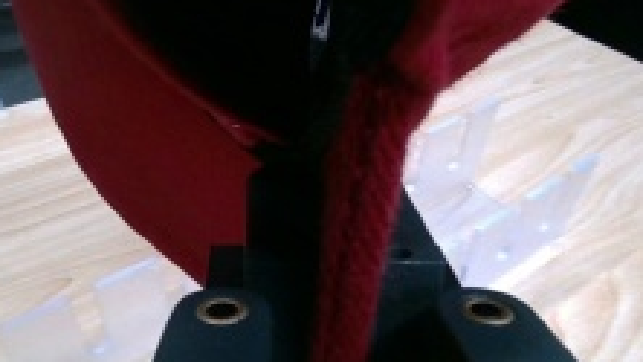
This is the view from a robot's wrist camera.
(1) Judge whether the point at (253, 346) lies more than 5 cm away from the camera. True or false?
Solution: True.
(2) The point at (363, 172) — depth? A rough figure will do.
Solution: 7 cm.
(3) What's the distance from my viewpoint to the point at (221, 322)? A rough figure will do.
Solution: 7 cm.
(4) From the camera, how far is the point at (363, 314)? A rough figure will do.
Solution: 8 cm.
